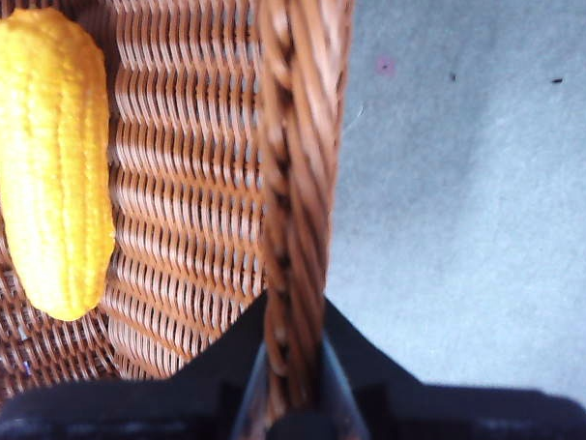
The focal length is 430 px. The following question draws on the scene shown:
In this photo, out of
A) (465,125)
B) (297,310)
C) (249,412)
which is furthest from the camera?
(465,125)

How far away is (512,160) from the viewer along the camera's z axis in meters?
0.249

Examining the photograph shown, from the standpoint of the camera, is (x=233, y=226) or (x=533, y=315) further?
(x=533, y=315)

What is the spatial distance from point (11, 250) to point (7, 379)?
68 millimetres

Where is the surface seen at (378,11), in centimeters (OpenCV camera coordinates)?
(4.7, -11.4, 23.7)

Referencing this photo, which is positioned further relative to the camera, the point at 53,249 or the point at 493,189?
the point at 493,189

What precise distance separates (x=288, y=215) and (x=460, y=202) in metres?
0.198

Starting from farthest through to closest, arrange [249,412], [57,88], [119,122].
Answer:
1. [119,122]
2. [57,88]
3. [249,412]

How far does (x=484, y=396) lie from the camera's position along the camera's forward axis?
58 millimetres

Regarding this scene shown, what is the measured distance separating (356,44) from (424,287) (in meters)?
0.155

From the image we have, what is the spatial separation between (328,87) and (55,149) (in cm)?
14.5

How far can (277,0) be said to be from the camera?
0.081 meters

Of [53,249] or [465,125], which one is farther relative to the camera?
[465,125]

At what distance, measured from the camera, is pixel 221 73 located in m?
0.167

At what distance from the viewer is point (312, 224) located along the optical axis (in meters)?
0.091

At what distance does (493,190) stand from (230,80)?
171 millimetres

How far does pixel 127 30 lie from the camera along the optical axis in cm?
18.6

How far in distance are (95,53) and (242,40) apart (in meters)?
0.071

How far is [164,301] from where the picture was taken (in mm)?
204

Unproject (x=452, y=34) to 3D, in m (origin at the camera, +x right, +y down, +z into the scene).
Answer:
(0.086, -0.100, 0.234)

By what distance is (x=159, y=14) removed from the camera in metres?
0.177

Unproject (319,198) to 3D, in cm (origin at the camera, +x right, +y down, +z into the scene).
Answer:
(0.5, -0.4, 8.9)

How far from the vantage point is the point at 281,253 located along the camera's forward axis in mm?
93
